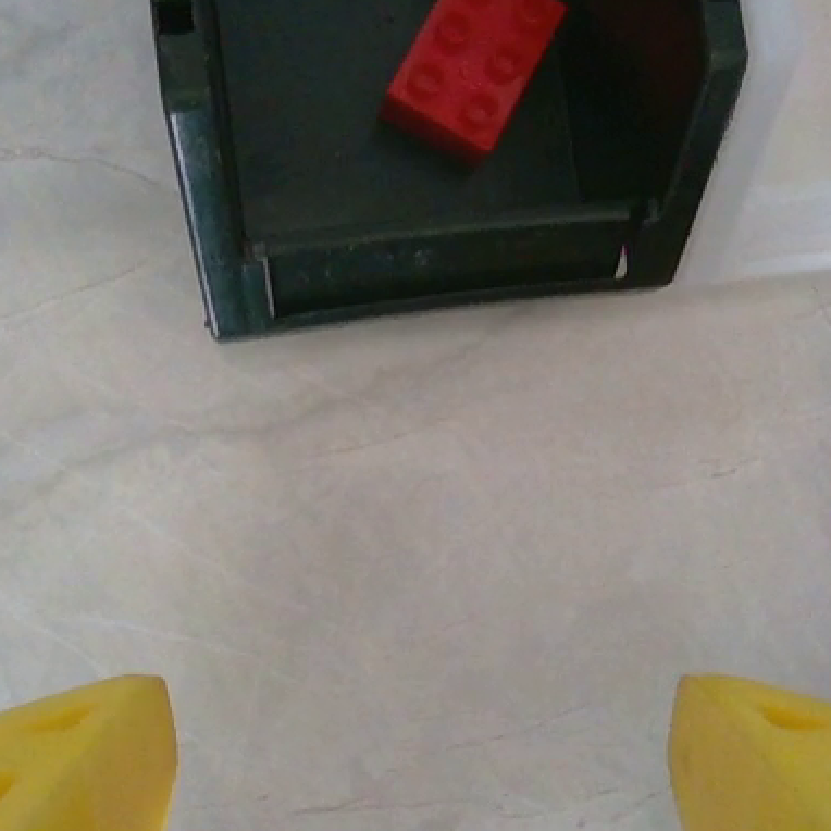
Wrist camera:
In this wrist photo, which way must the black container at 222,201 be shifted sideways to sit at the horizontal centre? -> Right
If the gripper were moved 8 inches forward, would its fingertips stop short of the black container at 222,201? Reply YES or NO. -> NO
